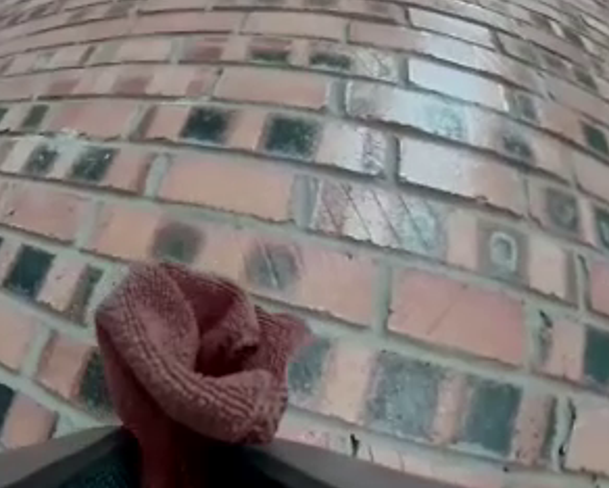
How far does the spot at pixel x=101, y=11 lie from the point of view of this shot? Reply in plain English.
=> The distance from the camera to the spot at pixel x=101, y=11 is 0.378 m.
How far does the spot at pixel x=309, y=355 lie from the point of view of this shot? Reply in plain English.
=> The distance from the camera to the spot at pixel x=309, y=355 is 0.209 m.
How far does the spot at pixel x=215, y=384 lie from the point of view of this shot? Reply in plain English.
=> The distance from the camera to the spot at pixel x=215, y=384 is 0.076 m.
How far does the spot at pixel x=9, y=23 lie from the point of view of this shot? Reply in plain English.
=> The distance from the camera to the spot at pixel x=9, y=23 is 0.392 m.
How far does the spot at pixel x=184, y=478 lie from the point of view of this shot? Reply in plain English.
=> The distance from the camera to the spot at pixel x=184, y=478 is 0.080 m.
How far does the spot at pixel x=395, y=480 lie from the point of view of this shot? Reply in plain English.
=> The distance from the camera to the spot at pixel x=395, y=480 is 0.069 m.
